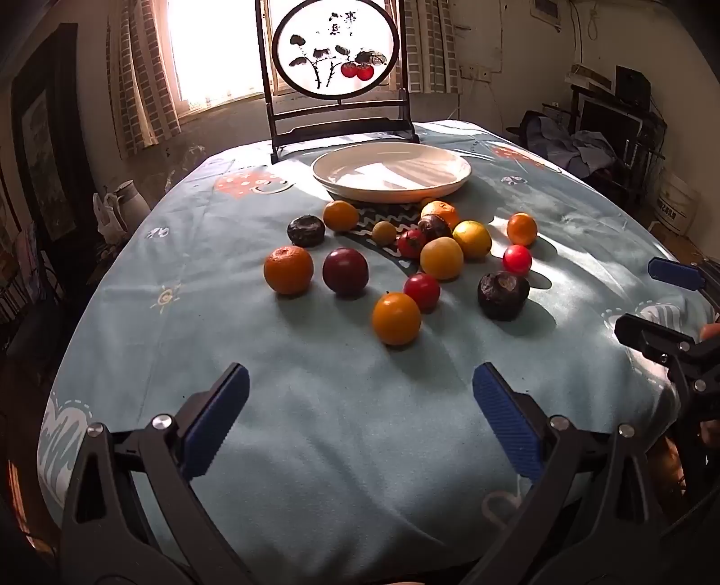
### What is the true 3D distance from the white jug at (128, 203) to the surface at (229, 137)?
56.2 cm

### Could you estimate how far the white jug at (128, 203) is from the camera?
73.6 cm

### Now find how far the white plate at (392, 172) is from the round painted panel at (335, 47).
38.8 cm

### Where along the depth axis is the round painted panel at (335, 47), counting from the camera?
47.5 cm

